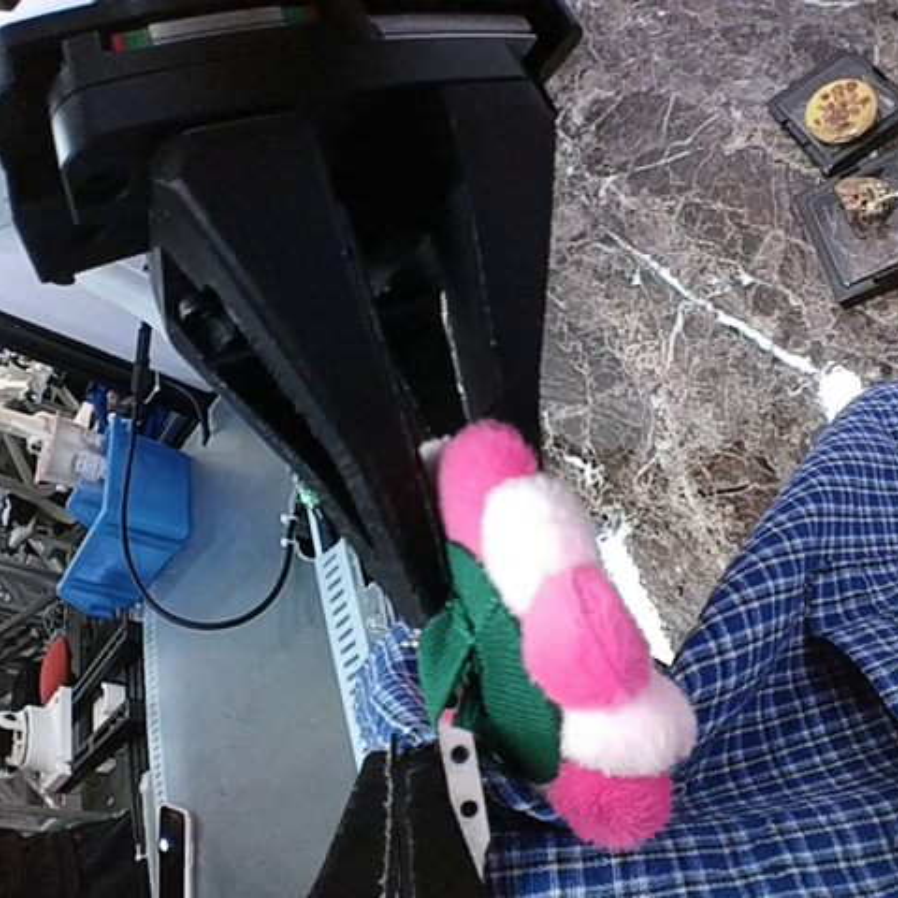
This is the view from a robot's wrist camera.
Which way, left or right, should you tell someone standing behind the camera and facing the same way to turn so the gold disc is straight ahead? Right
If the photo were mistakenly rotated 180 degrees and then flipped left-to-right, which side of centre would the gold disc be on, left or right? Right
